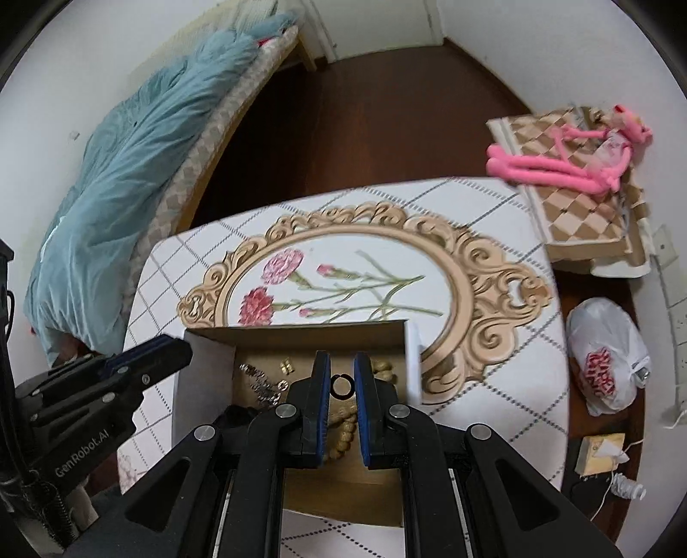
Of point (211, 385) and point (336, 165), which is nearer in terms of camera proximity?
point (211, 385)

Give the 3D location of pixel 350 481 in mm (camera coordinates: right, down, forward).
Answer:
(7, 151, 171)

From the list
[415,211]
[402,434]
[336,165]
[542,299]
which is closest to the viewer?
[402,434]

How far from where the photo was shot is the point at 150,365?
0.110m

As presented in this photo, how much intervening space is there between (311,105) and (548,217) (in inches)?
53.66

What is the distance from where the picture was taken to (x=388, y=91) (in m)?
1.093

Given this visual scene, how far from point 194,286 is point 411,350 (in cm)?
28.7

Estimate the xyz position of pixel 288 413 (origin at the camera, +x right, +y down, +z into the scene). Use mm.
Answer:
(-17, 39, 78)

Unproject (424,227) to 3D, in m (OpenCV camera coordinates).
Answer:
(0.078, -0.060, 0.235)

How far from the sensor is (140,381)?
0.101 m

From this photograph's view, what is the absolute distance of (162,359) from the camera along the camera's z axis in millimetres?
119

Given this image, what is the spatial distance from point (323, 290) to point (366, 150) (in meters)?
0.898

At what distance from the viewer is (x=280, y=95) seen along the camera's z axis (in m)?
1.437

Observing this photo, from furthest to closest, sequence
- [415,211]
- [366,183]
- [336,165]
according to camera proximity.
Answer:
[336,165]
[366,183]
[415,211]

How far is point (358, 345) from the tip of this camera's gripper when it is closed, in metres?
0.067

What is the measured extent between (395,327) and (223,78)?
34.76 inches

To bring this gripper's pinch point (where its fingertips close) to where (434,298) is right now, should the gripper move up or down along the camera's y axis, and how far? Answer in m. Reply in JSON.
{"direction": "up", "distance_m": 0.031}

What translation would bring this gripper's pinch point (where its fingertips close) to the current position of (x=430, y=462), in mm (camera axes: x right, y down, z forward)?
(22, 7, -74)

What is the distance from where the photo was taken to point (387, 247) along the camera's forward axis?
23.9 centimetres

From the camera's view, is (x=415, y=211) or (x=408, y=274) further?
(x=415, y=211)

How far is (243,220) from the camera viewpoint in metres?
0.318

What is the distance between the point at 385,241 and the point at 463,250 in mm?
72

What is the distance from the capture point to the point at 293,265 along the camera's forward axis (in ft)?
0.868

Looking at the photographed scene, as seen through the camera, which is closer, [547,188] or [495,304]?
[495,304]

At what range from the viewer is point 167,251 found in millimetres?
360

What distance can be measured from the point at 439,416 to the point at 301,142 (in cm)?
124.3

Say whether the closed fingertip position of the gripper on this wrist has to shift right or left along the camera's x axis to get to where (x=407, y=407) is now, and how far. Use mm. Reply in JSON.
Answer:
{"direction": "right", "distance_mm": 20}
